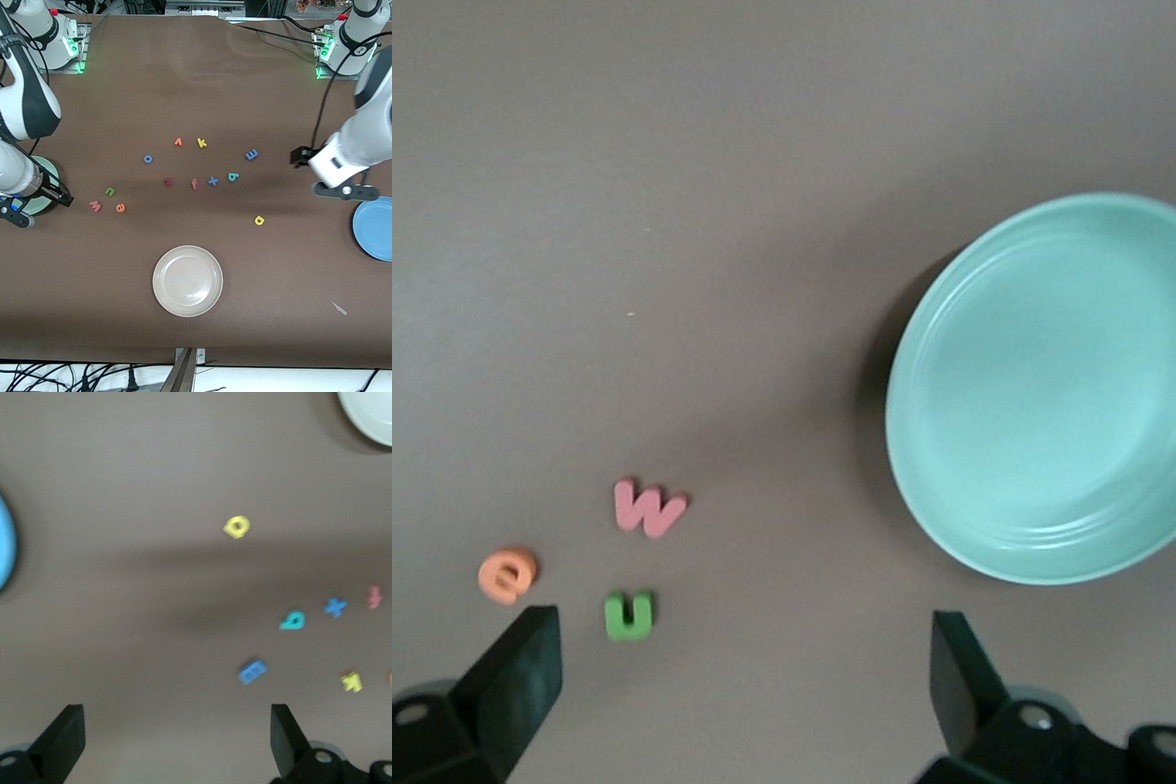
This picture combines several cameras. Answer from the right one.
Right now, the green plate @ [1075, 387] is 0.241 m from the gripper tips.
